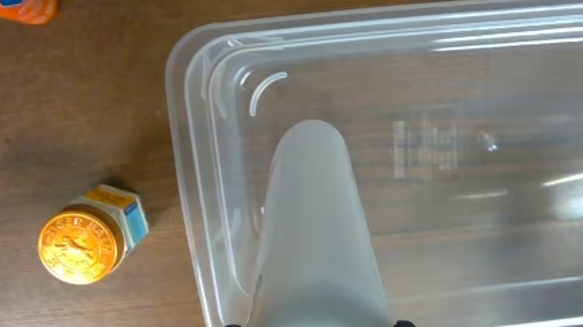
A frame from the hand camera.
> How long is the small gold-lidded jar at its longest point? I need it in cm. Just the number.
5.8
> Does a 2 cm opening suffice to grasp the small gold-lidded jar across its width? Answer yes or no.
No
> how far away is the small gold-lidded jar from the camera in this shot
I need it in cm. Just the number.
21.2
